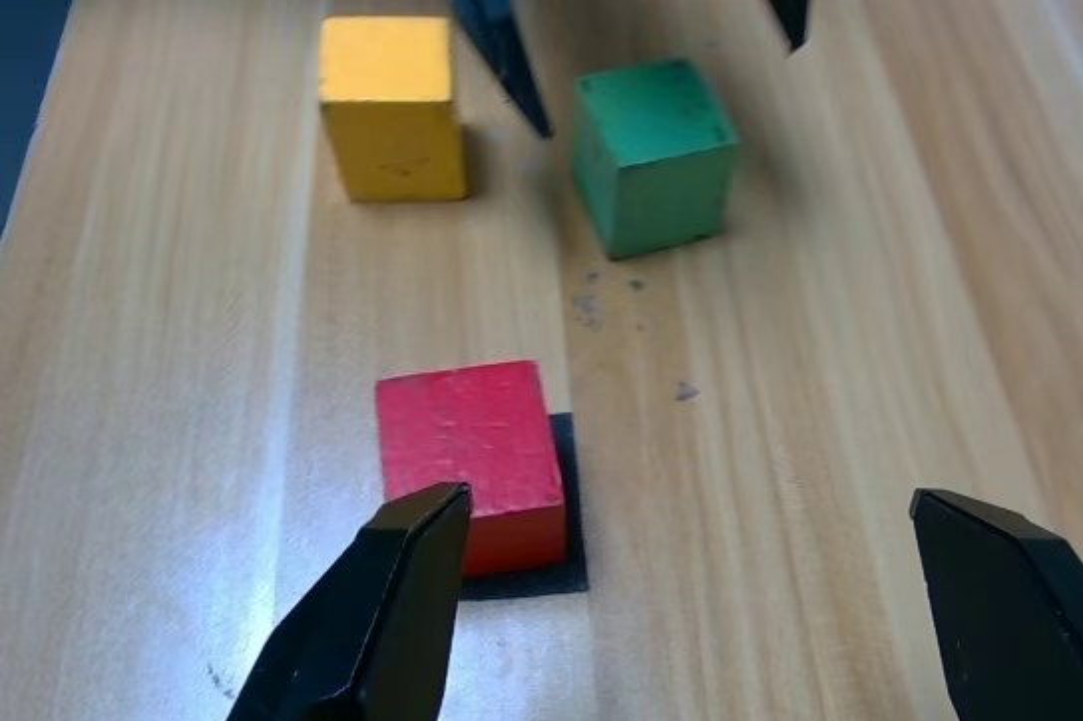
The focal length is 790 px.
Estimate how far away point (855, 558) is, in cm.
21.3
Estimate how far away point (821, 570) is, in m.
0.211
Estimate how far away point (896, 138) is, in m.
0.286
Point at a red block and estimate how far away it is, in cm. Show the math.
Location: (466, 455)
Opposite edges: (458, 369), (486, 574)
Apparent size = √((486 − 458)² + (574 − 369)²) = 207 px
True size ≈ 5.1 cm
Distance = focal length × true size / apparent size = 790 × 5.1 / 207 = 19.5 cm
